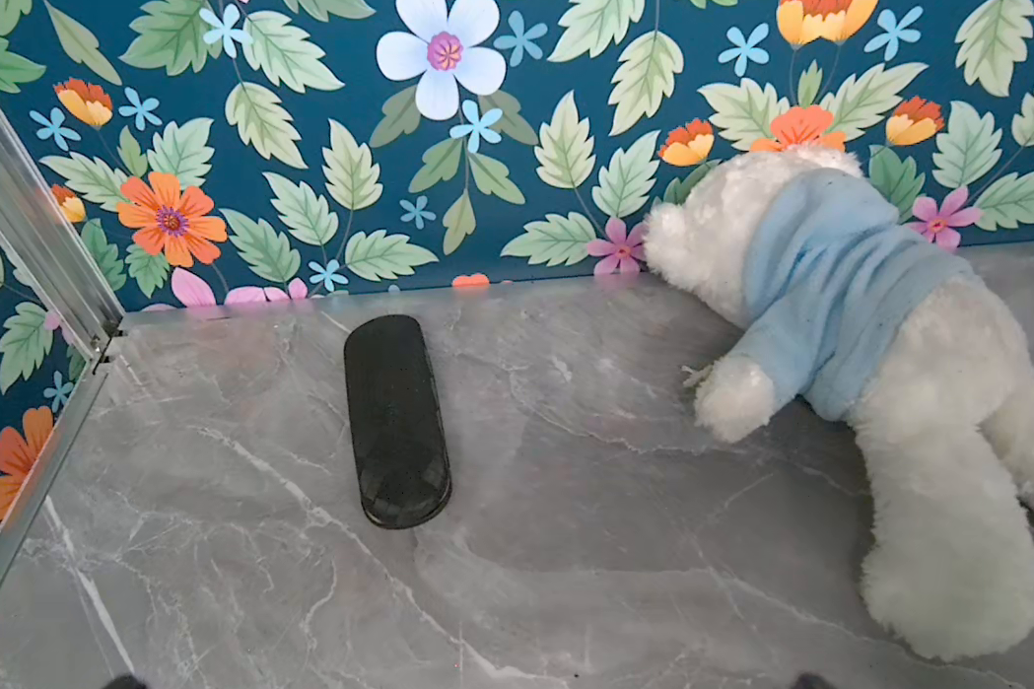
For the black oblong case, the width is 0.06 m.
In the real scene, the light-blue sweater located at (871, 348) and the black oblong case located at (397, 420) are separated by 0.28 m, point to point.
